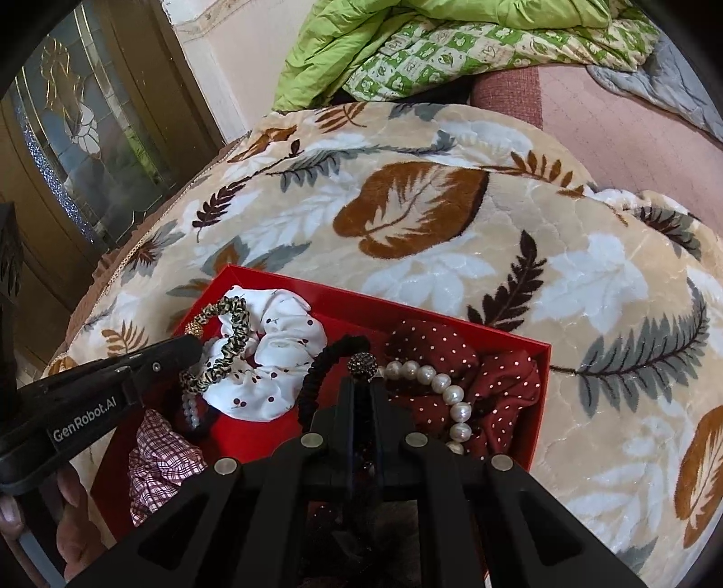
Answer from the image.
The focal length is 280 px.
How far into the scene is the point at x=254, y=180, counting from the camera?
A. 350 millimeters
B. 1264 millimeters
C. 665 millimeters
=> A. 350 millimeters
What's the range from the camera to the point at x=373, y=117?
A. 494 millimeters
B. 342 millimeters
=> B. 342 millimeters
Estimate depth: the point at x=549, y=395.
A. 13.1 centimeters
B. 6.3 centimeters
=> A. 13.1 centimeters
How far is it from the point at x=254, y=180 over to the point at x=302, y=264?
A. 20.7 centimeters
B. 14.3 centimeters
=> A. 20.7 centimeters
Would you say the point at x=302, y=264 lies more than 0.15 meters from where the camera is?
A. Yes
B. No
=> A. Yes
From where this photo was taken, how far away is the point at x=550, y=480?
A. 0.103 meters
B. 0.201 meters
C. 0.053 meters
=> A. 0.103 meters
